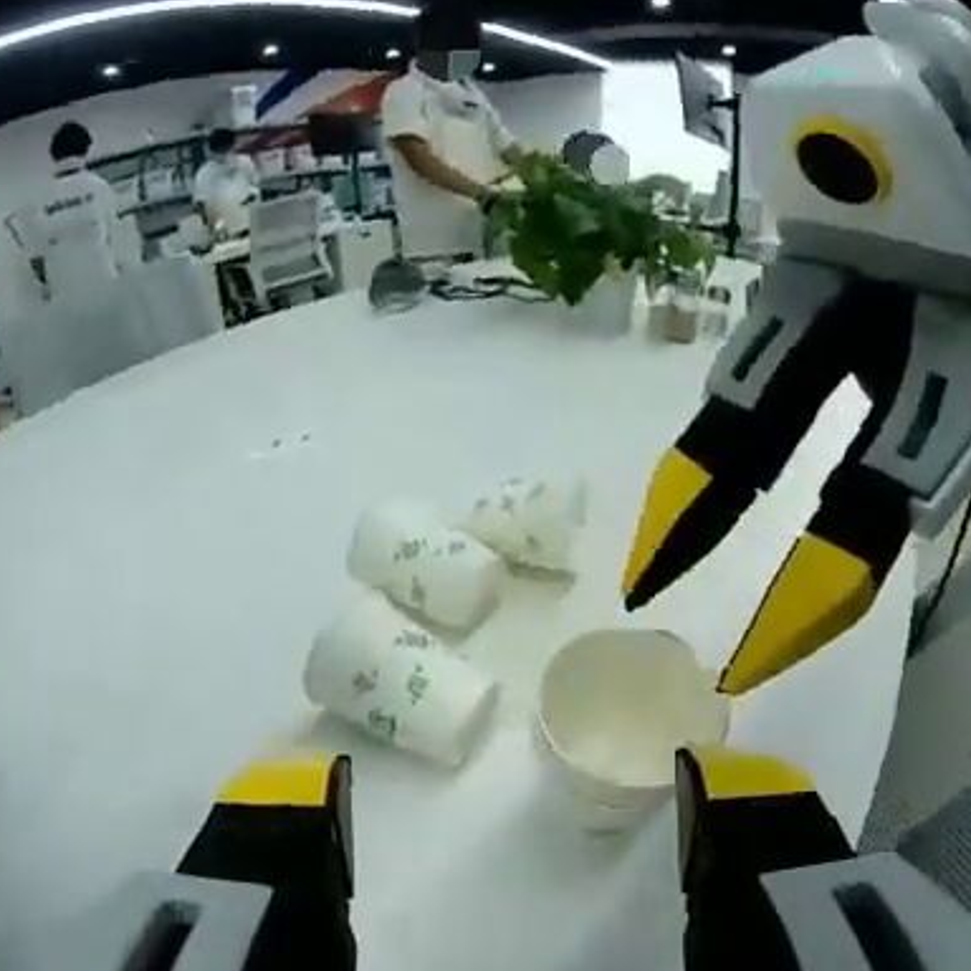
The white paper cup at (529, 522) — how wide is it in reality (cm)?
7.9 cm
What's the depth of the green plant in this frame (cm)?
70.1 cm
